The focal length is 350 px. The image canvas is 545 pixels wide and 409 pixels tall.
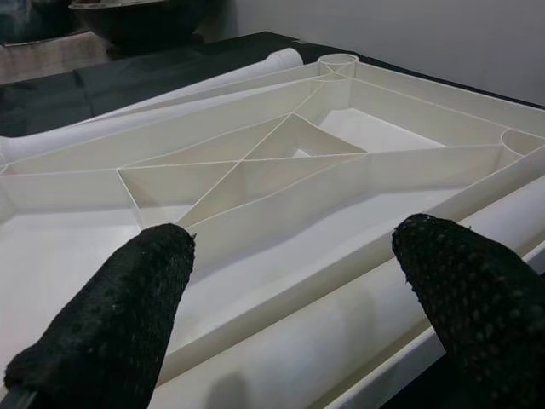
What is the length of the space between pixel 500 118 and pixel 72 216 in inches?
14.42

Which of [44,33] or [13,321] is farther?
[44,33]

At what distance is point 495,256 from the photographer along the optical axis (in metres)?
0.07

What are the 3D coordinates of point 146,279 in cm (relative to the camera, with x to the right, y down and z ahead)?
(-2.7, 1.5, 7.0)

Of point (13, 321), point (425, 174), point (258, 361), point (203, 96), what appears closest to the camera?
point (258, 361)

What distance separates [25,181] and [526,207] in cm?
33.5

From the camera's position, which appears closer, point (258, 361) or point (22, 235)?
point (258, 361)

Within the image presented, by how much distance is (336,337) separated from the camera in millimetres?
126

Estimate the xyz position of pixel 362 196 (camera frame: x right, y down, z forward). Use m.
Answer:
(0.061, -0.006, 0.253)

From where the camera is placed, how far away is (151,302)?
0.230ft

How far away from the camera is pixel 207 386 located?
111mm

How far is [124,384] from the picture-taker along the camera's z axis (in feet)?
0.20

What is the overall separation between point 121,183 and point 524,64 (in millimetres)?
477

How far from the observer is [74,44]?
3.266 ft

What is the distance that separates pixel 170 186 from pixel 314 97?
195 millimetres

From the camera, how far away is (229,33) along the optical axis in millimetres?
900

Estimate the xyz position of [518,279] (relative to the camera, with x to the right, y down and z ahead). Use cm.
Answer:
(4.6, 1.4, 6.7)

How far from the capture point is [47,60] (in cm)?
97.7

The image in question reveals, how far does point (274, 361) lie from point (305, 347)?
12mm

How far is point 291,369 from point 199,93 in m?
0.29

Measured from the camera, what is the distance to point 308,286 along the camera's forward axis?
161 millimetres

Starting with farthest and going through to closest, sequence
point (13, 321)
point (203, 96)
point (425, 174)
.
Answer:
point (203, 96)
point (425, 174)
point (13, 321)

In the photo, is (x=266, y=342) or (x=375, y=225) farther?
(x=375, y=225)
